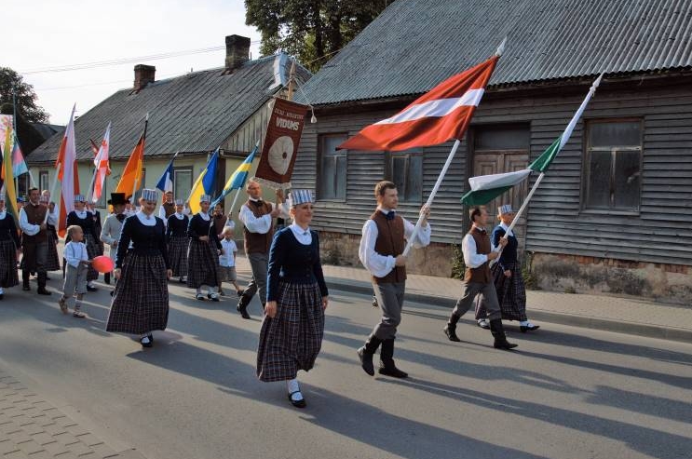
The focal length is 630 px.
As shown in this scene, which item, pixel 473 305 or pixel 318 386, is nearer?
pixel 318 386

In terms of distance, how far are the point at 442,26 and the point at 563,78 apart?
236 inches

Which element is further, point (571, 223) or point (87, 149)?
point (87, 149)

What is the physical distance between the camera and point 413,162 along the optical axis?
52.6 feet

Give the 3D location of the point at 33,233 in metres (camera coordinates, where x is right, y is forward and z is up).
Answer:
(-5.91, 12.05, -0.07)

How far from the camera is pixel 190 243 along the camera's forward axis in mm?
11985

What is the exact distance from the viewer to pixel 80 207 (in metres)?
11.6

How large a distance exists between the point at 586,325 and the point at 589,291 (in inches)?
115

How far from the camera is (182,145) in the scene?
2490 centimetres

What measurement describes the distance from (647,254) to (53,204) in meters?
12.3

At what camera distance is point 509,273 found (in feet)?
28.6

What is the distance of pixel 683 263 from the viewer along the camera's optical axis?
1125 cm

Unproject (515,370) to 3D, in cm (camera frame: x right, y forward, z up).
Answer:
(181, 674, -150)

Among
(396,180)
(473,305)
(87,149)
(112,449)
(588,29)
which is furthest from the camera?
(87,149)

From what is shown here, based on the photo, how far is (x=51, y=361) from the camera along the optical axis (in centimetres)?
684

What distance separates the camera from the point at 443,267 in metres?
14.9

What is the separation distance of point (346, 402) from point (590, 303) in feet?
22.9

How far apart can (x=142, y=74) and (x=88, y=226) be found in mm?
26122

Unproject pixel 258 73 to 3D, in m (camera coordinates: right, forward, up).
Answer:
(-3.73, 26.97, 6.66)

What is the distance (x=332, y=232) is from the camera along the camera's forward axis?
17.6 meters

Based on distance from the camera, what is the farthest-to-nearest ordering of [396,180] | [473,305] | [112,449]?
1. [396,180]
2. [473,305]
3. [112,449]

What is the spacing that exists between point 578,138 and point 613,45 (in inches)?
78.9

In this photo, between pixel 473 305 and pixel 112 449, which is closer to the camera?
pixel 112 449
